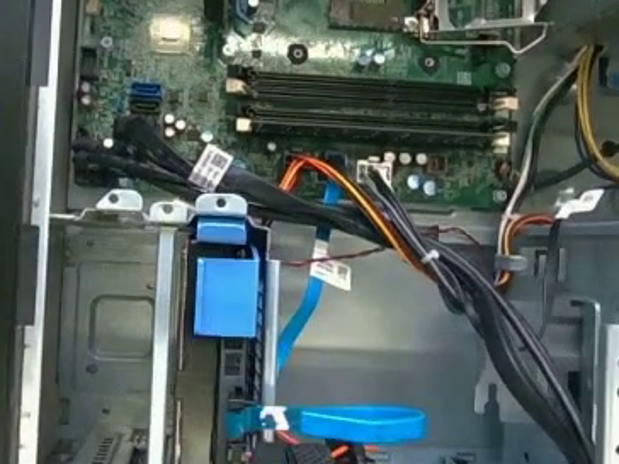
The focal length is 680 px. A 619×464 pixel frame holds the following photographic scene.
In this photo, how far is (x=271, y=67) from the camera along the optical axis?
0.37 m

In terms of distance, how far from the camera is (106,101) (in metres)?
0.35

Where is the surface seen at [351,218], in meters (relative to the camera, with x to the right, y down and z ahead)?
(0.019, -0.007, 0.327)

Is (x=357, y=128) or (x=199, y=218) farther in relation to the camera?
(x=357, y=128)

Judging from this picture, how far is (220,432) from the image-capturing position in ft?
0.74

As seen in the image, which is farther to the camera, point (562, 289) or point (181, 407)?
point (562, 289)

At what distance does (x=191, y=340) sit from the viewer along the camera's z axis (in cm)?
22.9

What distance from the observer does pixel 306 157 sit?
1.127 feet

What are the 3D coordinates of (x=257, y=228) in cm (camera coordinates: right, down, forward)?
(-1.8, -0.1, 23.5)

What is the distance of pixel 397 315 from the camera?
15.83 inches

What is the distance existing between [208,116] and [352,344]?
0.15 m

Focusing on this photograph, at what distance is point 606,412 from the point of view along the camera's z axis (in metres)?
0.24

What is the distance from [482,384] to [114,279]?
20.2 centimetres

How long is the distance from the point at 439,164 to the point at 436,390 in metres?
0.13

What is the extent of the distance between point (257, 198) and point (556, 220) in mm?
144

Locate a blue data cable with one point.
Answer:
[342, 424]

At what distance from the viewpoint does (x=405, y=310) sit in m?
0.40

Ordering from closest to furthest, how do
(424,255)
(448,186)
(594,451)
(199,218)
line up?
(199,218) → (594,451) → (424,255) → (448,186)
